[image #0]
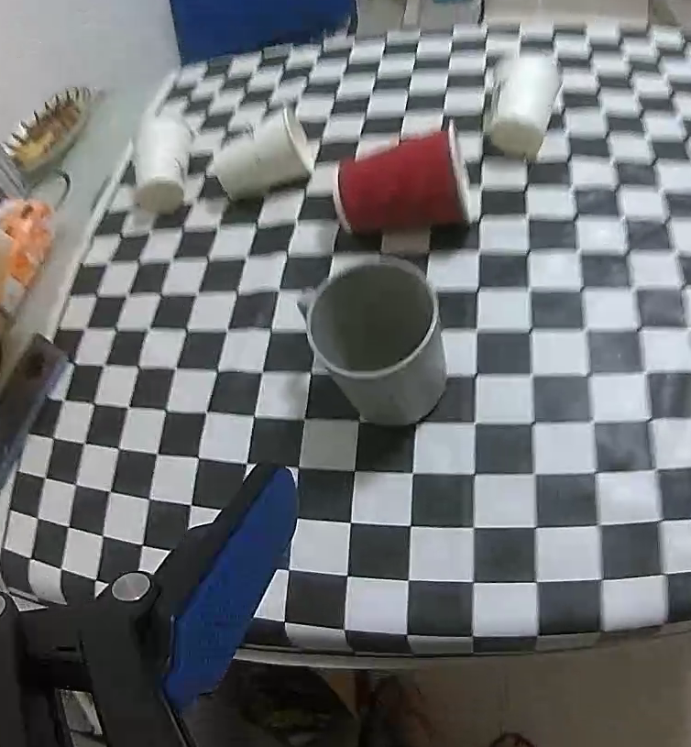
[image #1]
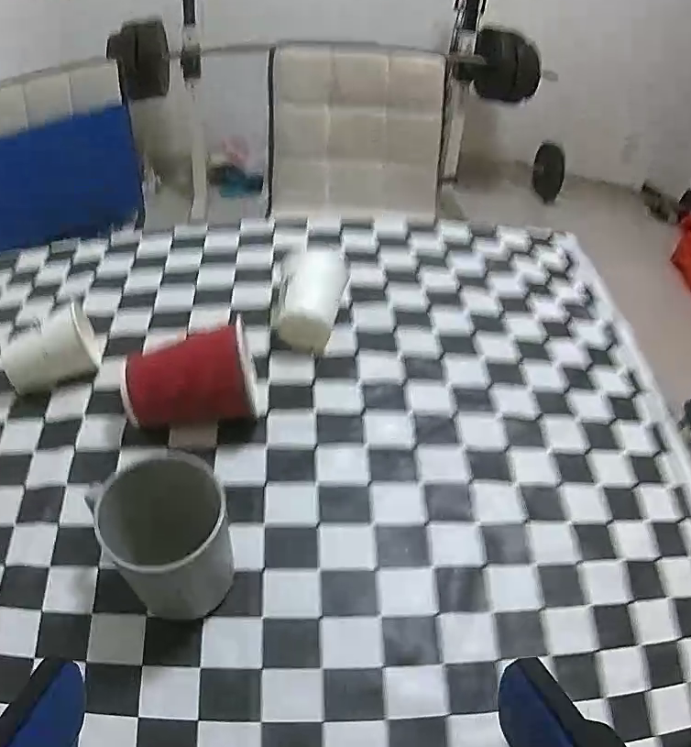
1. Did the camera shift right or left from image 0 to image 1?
right
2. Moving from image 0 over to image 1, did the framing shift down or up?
up
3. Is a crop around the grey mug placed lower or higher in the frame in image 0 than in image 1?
higher
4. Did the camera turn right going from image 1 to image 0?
no
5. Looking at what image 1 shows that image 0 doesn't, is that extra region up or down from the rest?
up
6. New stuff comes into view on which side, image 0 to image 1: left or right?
right
